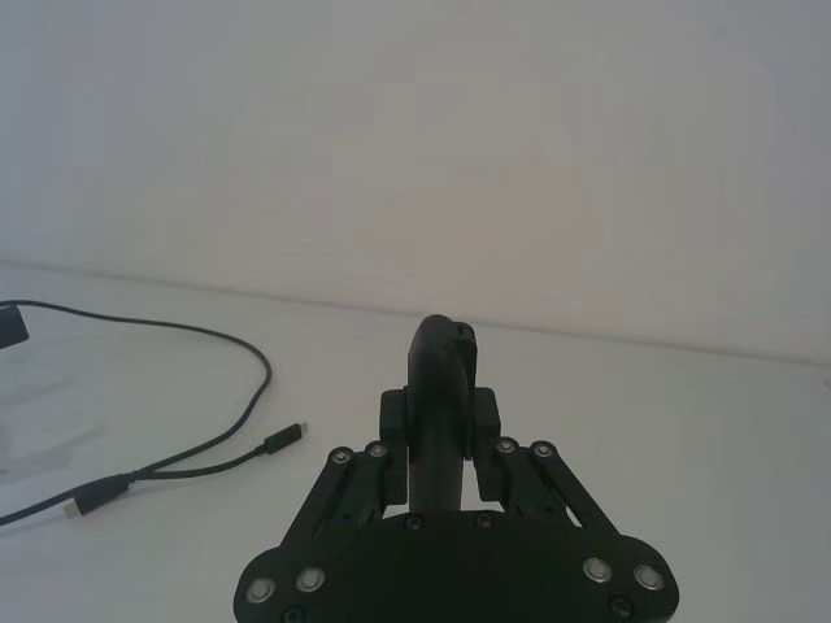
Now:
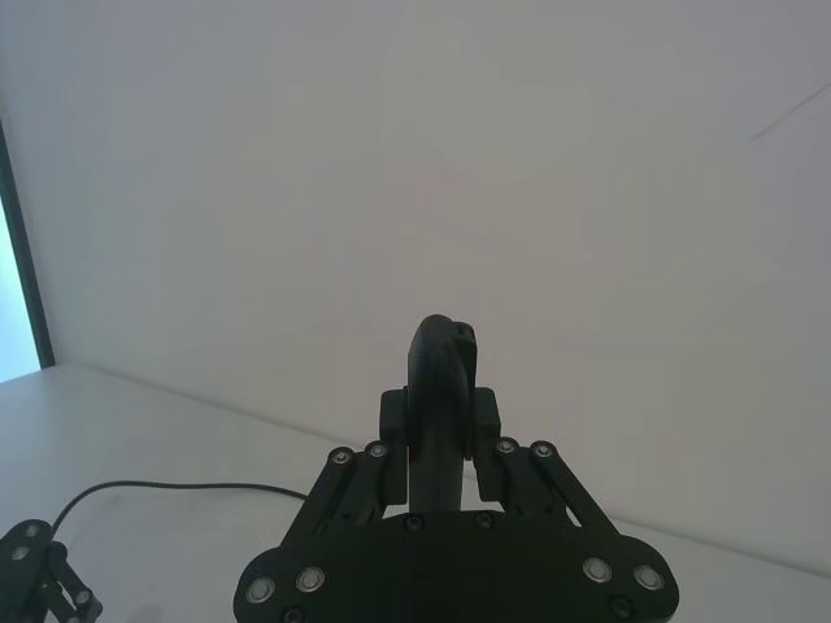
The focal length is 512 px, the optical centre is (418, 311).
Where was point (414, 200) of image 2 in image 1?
[323, 21]
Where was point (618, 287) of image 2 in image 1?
[527, 102]
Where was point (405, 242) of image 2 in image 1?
[316, 70]
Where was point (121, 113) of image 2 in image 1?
out of view
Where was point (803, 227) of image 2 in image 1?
[686, 28]
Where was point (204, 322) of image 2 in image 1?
[98, 185]
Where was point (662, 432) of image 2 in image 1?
[567, 243]
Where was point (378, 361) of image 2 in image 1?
[296, 205]
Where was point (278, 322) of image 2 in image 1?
[184, 175]
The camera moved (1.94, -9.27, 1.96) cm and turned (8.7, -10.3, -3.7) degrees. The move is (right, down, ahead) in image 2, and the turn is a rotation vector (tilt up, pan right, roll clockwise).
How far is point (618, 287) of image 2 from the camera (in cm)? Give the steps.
In image 1: (527, 102)
Lens distortion: small
Corrected for the turn = (527, 102) rotated by (-8.7, 10.3, 3.7) degrees = (631, 189)
Shift in y = 189 − 287 = -98 px
Pixels from centre = 189 − 311 = -122 px
Depth = (focal length × move down − pixels from centre × move ahead) ÷ shift = (512 × (-9.27) − (-122) × 1.96) ÷ (-98) = (-4746.24 − (-239.12)) ÷ (-98) = -4507.12 ÷ (-98) = 46.0 cm
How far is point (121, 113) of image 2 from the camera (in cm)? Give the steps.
In image 1: out of view, so can't triangulate
Depth by eye ≈ 64.3 cm
